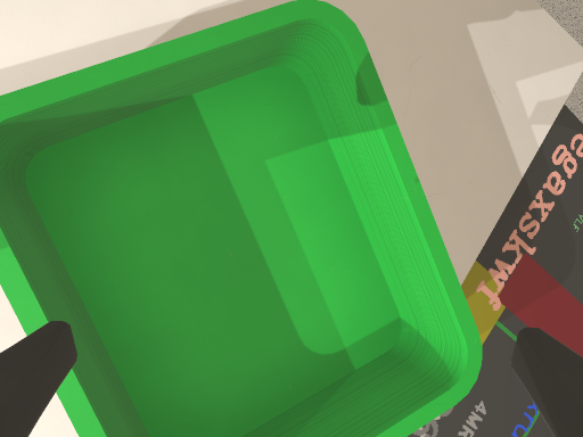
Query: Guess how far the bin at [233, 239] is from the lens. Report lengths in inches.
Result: 9.3 inches
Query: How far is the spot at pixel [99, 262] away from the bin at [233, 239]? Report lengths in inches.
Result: 2.6 inches
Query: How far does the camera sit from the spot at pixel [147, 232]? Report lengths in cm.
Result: 22.5 centimeters
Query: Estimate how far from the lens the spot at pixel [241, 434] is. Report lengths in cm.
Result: 23.8 centimeters
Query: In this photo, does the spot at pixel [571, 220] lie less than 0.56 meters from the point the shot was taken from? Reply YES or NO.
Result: YES
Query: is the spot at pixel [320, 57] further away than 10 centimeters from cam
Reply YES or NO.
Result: YES
